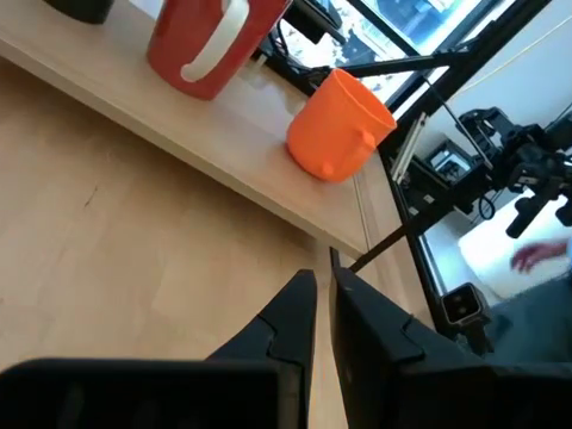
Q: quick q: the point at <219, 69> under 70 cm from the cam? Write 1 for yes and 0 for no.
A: 1
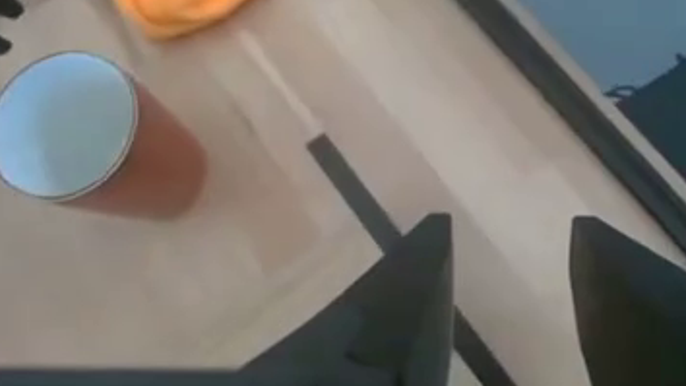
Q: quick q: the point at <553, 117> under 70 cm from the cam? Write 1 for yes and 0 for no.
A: 1
